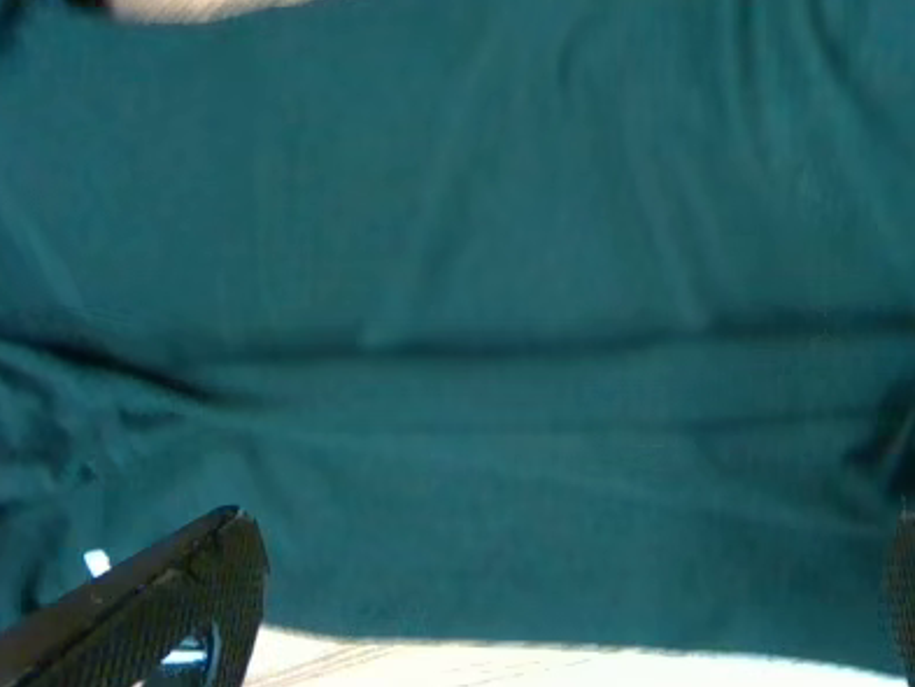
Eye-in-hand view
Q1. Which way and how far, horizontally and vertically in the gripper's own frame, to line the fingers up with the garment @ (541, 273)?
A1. left by 1.3 cm and down by 5.0 cm

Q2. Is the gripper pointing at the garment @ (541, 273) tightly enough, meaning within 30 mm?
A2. nope

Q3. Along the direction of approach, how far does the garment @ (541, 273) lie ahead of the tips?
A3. 19.3 cm

